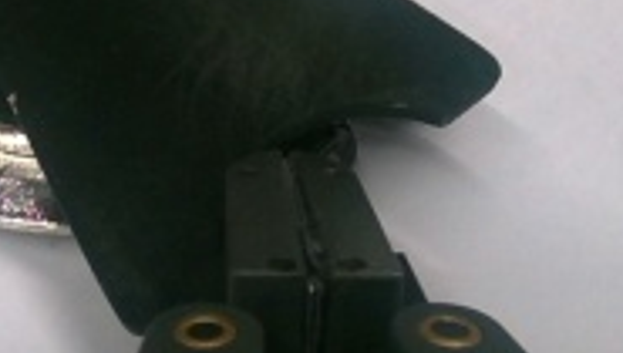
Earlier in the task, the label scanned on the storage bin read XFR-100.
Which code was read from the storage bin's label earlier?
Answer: XFR-100
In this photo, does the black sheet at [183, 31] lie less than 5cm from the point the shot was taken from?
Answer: no
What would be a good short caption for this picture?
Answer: Black gripper at a dark, flat object
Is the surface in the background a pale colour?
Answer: Yes, the background surface is a pale greyish white.
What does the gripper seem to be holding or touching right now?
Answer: A dark, flat sheet-like object
